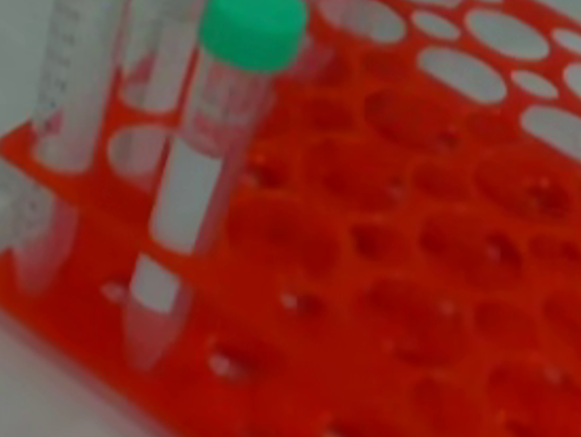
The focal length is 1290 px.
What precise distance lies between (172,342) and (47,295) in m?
0.037

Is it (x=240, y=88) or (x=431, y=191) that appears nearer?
(x=240, y=88)

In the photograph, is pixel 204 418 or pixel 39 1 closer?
pixel 204 418

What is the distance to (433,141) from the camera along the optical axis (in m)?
0.373

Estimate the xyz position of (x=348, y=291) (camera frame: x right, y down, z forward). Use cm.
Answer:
(1.4, 1.7, 30.3)

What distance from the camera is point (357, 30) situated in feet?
1.366

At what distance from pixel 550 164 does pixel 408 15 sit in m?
0.071

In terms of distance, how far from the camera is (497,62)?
40.4 centimetres

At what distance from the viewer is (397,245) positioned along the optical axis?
32.5 centimetres

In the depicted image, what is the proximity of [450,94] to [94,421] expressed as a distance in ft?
0.484

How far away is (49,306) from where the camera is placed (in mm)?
330

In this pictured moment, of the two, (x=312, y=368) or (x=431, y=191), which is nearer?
(x=312, y=368)

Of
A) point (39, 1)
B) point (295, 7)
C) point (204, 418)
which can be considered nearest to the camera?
point (295, 7)

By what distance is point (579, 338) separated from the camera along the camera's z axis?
337 millimetres

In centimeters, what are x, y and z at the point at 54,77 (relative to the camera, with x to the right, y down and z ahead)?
(-5.3, -3.2, 28.9)

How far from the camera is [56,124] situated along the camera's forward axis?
29.6 centimetres

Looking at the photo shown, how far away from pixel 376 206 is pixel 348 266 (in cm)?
3.0

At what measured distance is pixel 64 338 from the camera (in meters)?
0.325

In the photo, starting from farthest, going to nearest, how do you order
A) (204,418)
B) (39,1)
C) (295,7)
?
(39,1), (204,418), (295,7)

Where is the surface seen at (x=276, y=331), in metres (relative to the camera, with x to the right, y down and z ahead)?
(-0.003, 0.025, 0.283)

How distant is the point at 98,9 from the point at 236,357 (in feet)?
0.354

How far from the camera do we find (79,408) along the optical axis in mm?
320

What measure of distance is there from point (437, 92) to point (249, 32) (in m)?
0.141
